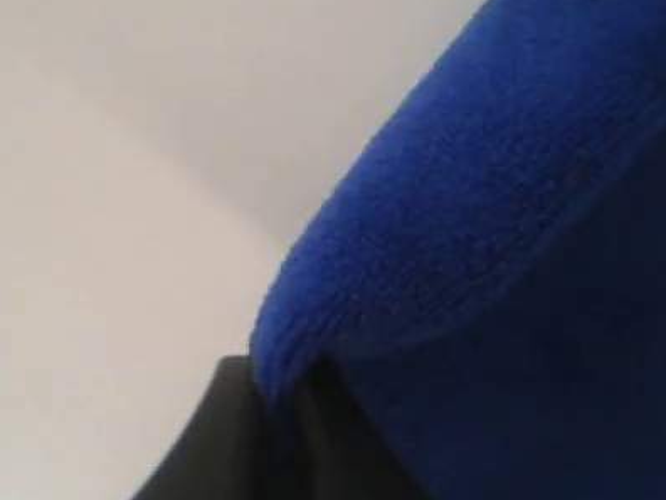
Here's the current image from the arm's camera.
How far from the camera would you say the spot at <121, 421> is?

Around 24.3 centimetres.

is the spot at <231, 298> closer than 18 centimetres to the camera
(Y/N)

N.

Estimate depth: the spot at <251, 9>.

About 26.0 centimetres.

Report the point-to-point distance between the spot at <182, 69> and the spot at <74, 268>.

About 7.3 centimetres, straight-line.

The spot at <182, 69> is how far from the camera?

Looks like 26.4 centimetres.

